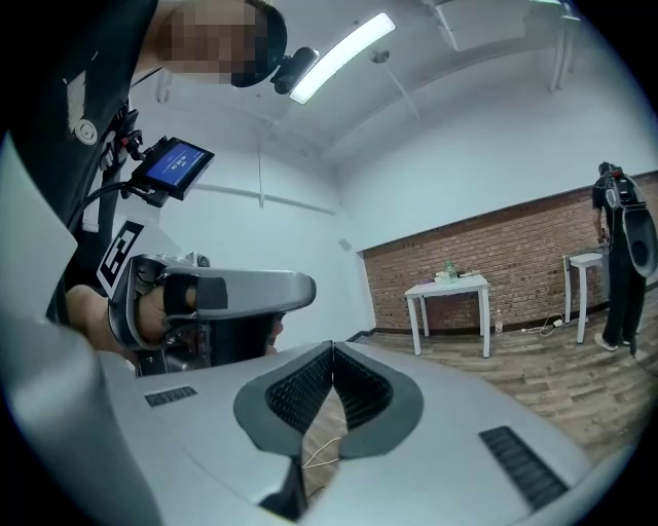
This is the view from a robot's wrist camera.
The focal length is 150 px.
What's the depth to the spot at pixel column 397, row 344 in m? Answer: 1.89 m
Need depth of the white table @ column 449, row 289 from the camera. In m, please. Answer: 1.26 m
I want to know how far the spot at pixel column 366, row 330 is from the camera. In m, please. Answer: 2.45 m
